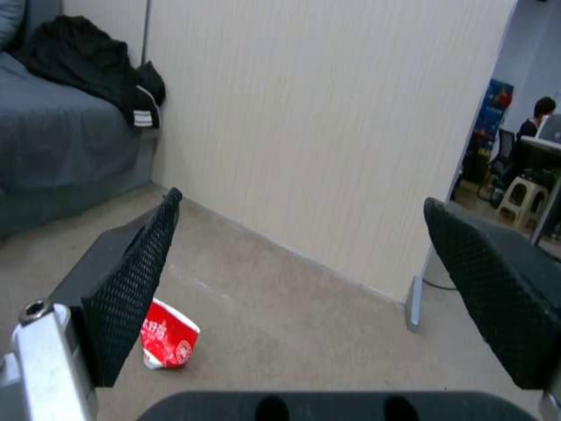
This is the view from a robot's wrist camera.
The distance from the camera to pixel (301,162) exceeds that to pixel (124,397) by 58.0 centimeters.
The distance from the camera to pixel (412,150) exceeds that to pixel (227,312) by 21.7 centimeters.
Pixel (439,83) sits 95.4 centimeters from the camera.
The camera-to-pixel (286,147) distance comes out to 111.5 centimeters.
